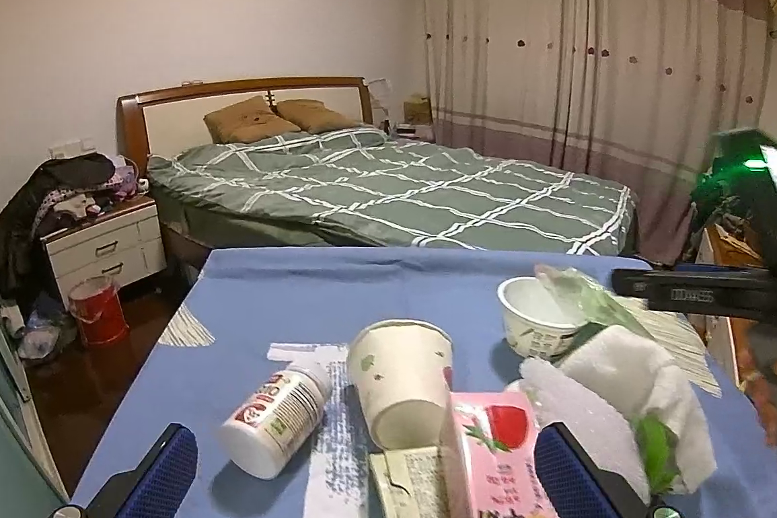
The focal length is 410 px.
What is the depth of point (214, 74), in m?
2.071
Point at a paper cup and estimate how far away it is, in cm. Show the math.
Pixel: (404, 385)
Endpoints: (353, 385), (449, 385)
Apparent size = 449 − 353 = 96 px
Actual size ≈ 6.7 cm
Depth = focal length × actual size / apparent size = 410 × 6.7 / 96 = 28.6 cm
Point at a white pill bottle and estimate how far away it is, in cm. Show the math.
Pixel: (280, 418)
Endpoints: (253, 394), (307, 438)
Apparent size = √((307 − 253)² + (438 − 394)²) = 70 px
Actual size ≈ 4.5 cm
Depth = focal length × actual size / apparent size = 410 × 4.5 / 70 = 26.4 cm
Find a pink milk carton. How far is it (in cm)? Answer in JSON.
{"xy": [505, 512], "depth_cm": 15.9}
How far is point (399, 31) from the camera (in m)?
2.959
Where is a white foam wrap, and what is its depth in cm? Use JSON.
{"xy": [582, 416], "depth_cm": 19.9}
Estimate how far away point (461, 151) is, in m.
2.324
